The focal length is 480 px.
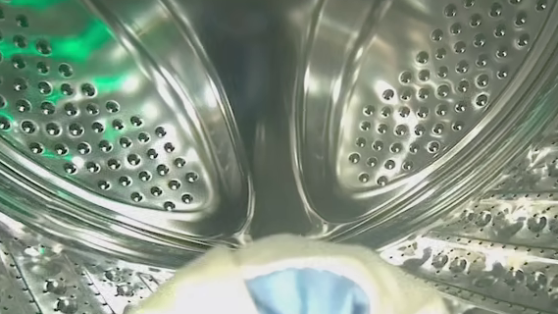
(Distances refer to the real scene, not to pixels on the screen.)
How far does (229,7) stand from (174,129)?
10.5 cm

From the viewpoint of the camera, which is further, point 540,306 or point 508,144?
point 508,144

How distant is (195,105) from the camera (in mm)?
363

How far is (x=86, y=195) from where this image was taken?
0.405 m

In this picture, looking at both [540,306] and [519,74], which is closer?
[540,306]

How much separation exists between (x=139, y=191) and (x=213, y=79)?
0.410ft

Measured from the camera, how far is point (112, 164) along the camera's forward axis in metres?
0.399

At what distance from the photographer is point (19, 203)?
15.23 inches

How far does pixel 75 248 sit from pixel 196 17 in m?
0.205

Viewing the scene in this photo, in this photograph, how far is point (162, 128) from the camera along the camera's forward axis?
38.0 cm

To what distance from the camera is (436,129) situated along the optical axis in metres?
0.401

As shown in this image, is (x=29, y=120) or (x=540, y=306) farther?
(x=29, y=120)

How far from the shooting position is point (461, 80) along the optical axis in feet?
1.241

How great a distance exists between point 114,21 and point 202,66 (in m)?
0.061

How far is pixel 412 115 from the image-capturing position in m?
0.390

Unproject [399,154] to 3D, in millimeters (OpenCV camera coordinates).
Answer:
(103, -2, 408)

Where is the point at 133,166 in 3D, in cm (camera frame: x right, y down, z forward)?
(-11.5, 0.8, 39.9)

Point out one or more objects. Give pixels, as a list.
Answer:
- clothes (303, 308)
